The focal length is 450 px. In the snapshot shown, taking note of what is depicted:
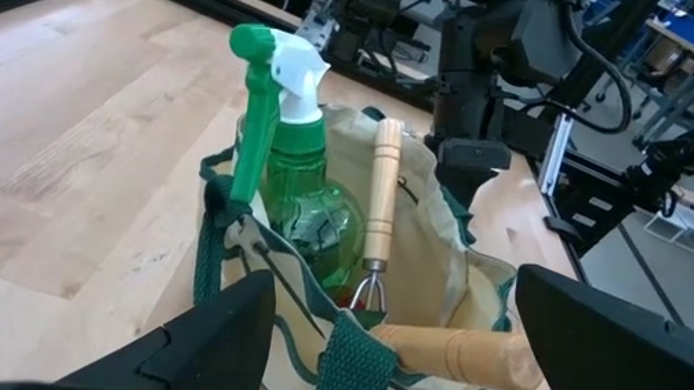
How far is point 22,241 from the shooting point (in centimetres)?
29.3

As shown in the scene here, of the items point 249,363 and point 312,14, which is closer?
point 249,363

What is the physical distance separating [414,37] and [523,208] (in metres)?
0.56

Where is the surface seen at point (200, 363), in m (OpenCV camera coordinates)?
(-0.022, 0.025, 0.067)

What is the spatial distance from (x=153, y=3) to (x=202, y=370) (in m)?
0.71

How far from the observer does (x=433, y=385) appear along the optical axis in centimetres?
18.1

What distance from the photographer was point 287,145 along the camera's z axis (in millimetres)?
228

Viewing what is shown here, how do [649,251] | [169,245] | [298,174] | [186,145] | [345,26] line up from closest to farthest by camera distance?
[298,174]
[169,245]
[186,145]
[345,26]
[649,251]

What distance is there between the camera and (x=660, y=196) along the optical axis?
2.585ft

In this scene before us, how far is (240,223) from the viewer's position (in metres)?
0.19

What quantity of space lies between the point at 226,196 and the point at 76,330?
5.76 inches

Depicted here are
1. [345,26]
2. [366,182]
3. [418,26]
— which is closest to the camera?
[366,182]

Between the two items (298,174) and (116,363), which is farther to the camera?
(298,174)

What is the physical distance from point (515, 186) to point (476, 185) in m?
0.29

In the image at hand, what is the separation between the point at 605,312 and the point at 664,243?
3698 millimetres

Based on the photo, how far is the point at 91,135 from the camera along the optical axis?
0.40m

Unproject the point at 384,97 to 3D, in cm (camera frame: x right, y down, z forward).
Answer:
(6.1, -15.8, 72.7)

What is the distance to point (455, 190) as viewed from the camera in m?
0.41

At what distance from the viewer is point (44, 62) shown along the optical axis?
45.0 cm

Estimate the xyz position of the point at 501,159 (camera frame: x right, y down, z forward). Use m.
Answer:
(0.123, -0.029, 0.356)

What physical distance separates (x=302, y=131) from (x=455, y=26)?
244mm

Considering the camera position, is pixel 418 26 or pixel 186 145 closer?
pixel 186 145

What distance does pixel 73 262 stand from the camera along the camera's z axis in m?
0.30
